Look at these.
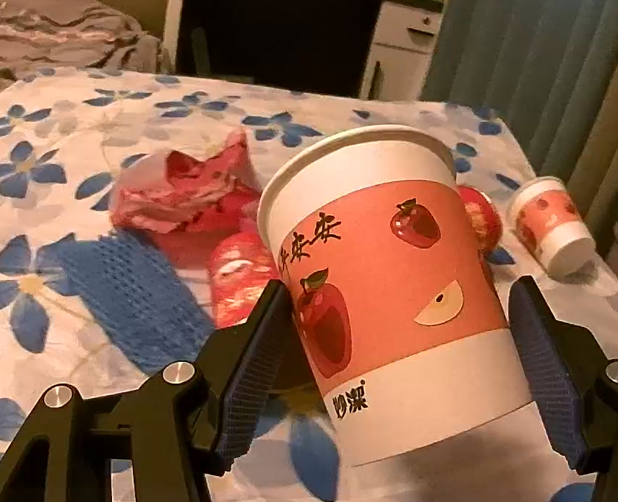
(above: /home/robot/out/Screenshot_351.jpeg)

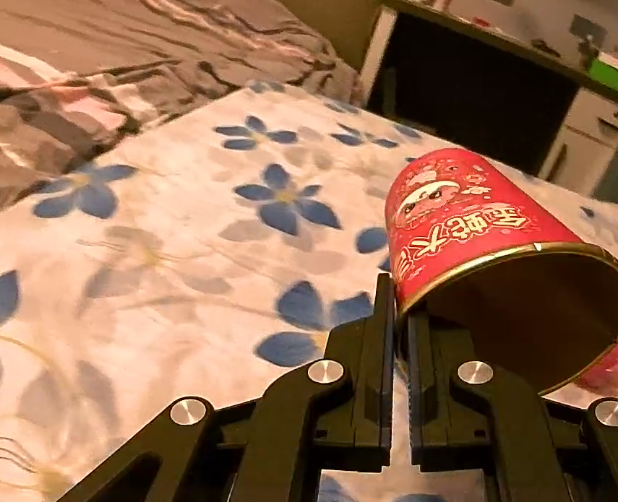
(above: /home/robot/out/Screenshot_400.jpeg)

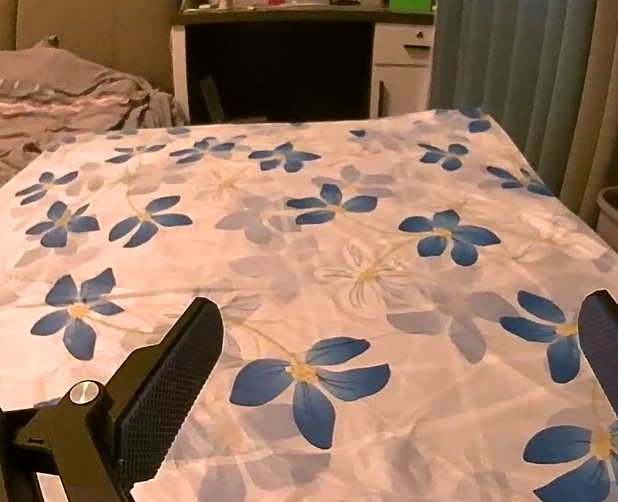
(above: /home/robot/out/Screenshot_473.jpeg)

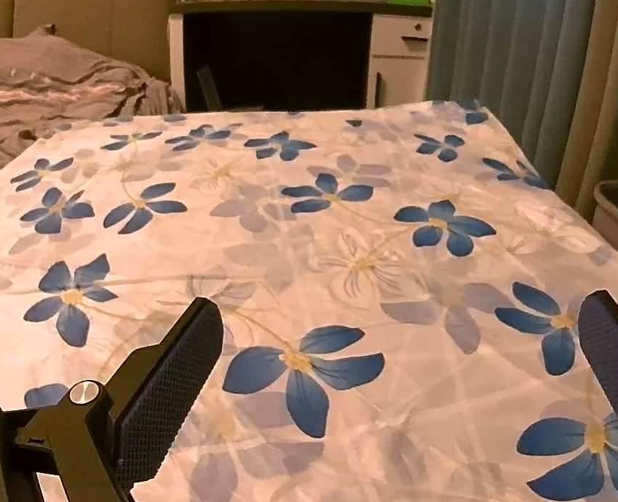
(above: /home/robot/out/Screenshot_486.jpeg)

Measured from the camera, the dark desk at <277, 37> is 61.4 inches away.
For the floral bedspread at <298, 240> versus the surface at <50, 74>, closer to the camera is the floral bedspread at <298, 240>.
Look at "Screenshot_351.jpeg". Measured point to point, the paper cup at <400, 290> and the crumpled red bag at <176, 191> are 9.9 inches apart.
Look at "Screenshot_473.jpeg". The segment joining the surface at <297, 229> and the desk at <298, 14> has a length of 45.6 inches.
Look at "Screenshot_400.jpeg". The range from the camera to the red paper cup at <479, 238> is 4.2 inches.
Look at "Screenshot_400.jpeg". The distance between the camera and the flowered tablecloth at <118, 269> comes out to 11.2 inches.
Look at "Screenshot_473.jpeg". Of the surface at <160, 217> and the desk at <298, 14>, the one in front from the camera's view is the surface at <160, 217>.
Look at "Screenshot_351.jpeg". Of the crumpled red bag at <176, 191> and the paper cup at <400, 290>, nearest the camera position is the paper cup.
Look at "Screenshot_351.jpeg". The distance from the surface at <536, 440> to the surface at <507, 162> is 17.7 inches.
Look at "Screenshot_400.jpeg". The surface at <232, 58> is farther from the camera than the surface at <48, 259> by 35.0 inches.
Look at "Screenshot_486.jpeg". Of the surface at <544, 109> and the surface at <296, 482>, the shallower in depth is the surface at <296, 482>.
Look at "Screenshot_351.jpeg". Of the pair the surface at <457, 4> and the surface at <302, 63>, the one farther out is the surface at <302, 63>.
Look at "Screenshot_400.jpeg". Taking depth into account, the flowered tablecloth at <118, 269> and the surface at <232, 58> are 40.9 inches apart.
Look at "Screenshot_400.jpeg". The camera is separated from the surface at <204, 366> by 9.7 inches.
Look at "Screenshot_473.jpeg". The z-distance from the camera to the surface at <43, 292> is 14.1 inches.
